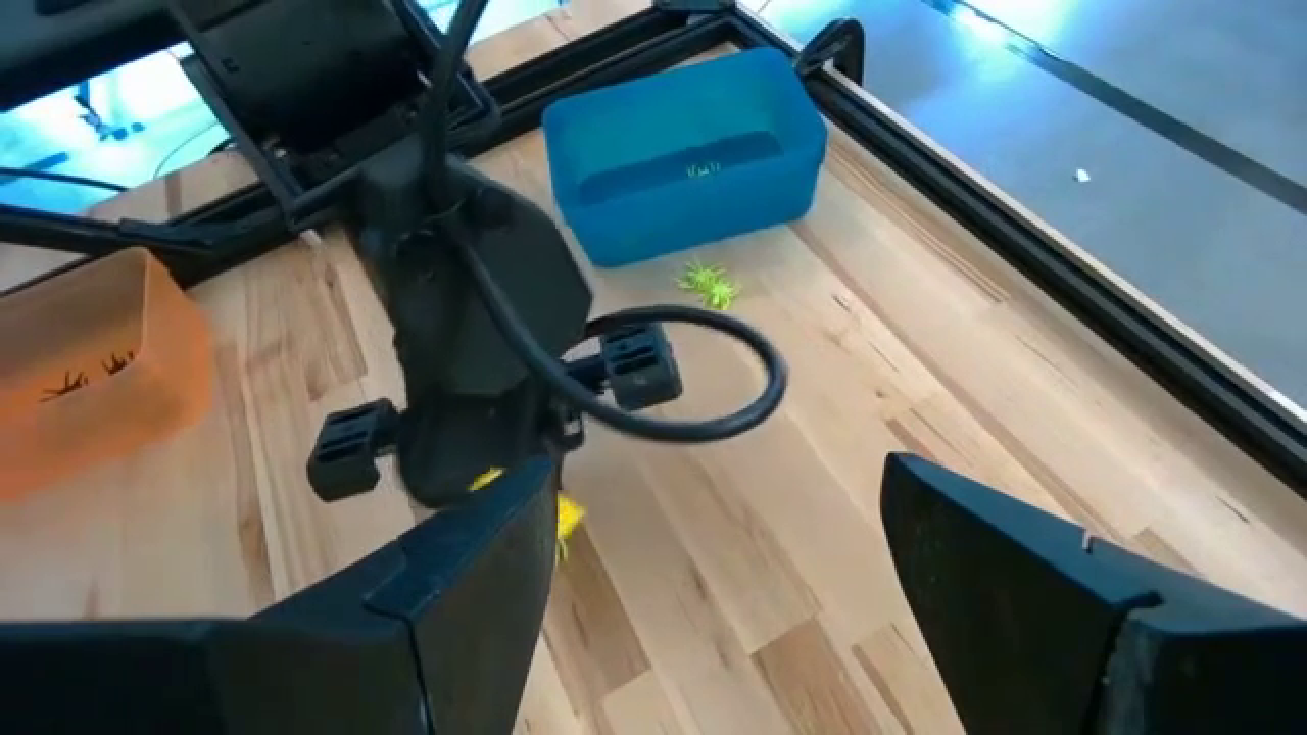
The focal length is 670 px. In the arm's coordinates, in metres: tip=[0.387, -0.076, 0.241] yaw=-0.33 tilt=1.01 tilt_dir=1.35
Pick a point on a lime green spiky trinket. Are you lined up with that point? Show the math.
Lime green spiky trinket: pixel (705, 282)
Where the gripper would land, going straight down: (784, 724)
Gap right in the image ≈ -0.025 m
Gap up in the image ≈ 0.270 m
Image right, in the arm's axes = (cos(yaw), sin(yaw)) = (cos(-0.33), sin(-0.33)) = (0.946, -0.324)
Image up, in the arm's axes = (-sin(yaw), cos(yaw)) = (0.324, 0.946)
Move = gap right × image right + gap up × image up = -0.025 × (0.946, -0.324) + 0.270 × (0.324, 0.946) = (0.064, 0.264) m
New position = tip + move = (0.387, -0.076) + (0.064, 0.264) = (0.451, 0.188) m
Length of the move = √(0.064² + 0.264²) = 0.272 m
Lined up (within 0.02 m)? 0.272 ≥ 0.02, so no
